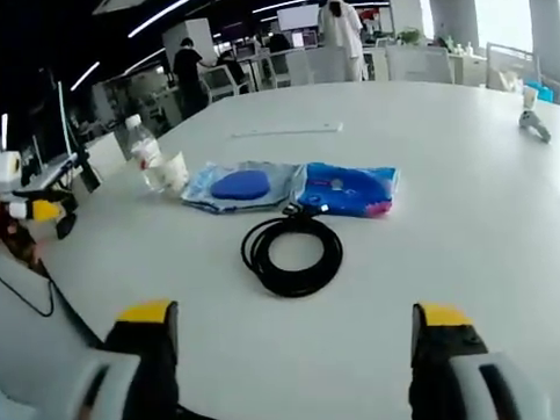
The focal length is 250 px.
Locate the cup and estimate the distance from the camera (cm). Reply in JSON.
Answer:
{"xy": [174, 171], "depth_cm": 41.9}

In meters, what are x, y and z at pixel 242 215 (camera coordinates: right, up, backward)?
(-0.056, -0.008, -0.364)

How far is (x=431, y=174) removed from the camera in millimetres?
336

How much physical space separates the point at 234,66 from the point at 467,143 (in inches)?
120.33

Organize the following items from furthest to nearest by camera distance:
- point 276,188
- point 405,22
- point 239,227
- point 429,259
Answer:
point 405,22, point 276,188, point 239,227, point 429,259

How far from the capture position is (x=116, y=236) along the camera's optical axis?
401mm

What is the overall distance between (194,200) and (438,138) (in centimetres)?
50.6

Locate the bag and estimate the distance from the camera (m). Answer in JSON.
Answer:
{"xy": [240, 186], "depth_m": 0.407}

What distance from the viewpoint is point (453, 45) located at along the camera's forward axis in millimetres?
2020

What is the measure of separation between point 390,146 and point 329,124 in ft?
0.636

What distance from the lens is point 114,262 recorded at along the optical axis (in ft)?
1.115

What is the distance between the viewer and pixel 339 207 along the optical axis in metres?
0.315

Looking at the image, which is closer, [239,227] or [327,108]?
[239,227]

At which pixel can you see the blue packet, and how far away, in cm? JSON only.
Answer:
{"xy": [344, 188], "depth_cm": 33.9}

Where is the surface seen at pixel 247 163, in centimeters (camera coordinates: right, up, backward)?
(-6.3, 9.1, -46.3)

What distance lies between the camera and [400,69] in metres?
1.182

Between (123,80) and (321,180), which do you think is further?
(123,80)

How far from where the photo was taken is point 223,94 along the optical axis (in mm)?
2832

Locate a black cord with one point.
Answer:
[51, 299]

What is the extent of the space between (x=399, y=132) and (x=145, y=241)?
551 millimetres

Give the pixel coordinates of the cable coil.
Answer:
(292, 252)

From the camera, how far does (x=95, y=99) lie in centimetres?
398.1

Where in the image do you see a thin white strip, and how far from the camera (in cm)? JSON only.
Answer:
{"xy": [286, 130], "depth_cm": 59.9}
